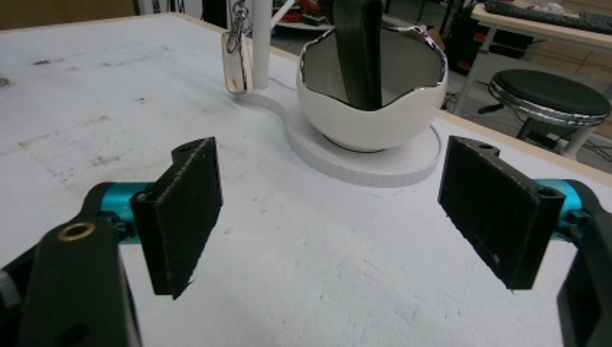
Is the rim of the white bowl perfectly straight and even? No, its rim is wavy.
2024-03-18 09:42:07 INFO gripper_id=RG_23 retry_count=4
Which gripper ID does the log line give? The log line gives the gripper ID as RG_23.
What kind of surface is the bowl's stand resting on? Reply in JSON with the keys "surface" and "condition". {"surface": "white tabletop", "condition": "scuffed and marked"}
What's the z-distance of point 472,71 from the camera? about 157.3 cm
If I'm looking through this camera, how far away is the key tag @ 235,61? about 34.9 cm
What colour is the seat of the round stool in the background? The stool's seat is black.
